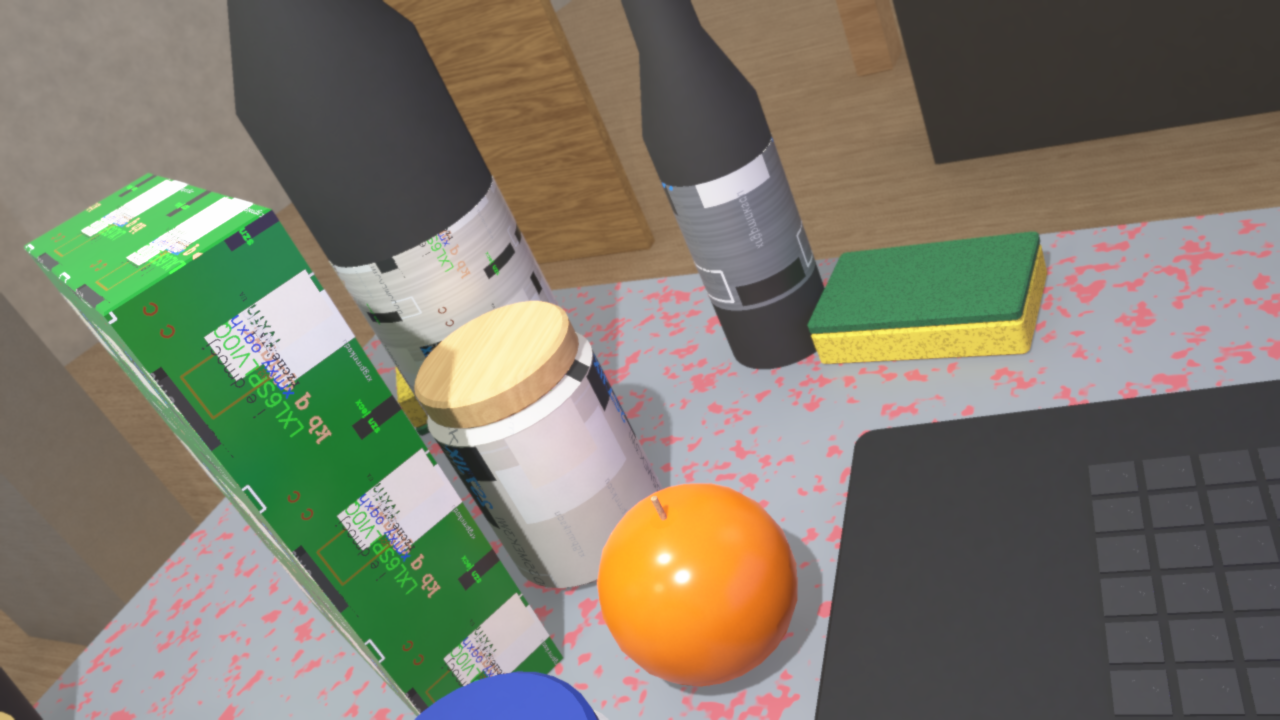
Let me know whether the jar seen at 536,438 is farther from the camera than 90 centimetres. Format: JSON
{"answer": false}
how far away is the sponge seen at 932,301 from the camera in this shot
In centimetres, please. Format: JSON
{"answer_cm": 50.2}
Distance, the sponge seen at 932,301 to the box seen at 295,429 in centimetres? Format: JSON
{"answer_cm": 30.5}
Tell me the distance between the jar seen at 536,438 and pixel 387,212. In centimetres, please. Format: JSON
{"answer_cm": 12.1}
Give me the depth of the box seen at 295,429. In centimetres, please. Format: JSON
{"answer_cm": 34.8}
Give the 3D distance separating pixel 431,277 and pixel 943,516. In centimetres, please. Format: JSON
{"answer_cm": 24.4}
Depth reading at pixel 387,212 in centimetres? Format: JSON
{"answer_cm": 45.1}
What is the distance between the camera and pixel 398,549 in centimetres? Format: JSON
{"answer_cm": 38.2}
